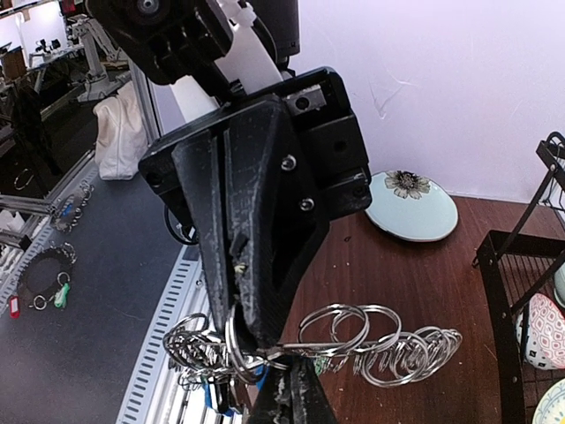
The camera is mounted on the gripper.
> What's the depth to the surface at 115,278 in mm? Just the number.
435
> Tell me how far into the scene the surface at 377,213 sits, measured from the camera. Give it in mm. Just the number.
531
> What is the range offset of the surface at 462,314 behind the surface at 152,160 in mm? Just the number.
262
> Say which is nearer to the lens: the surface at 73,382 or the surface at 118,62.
surface at 73,382
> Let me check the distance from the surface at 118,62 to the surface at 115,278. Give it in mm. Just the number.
927
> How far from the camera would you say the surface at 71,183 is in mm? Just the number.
629
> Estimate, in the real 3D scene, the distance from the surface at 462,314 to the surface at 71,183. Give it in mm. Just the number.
881
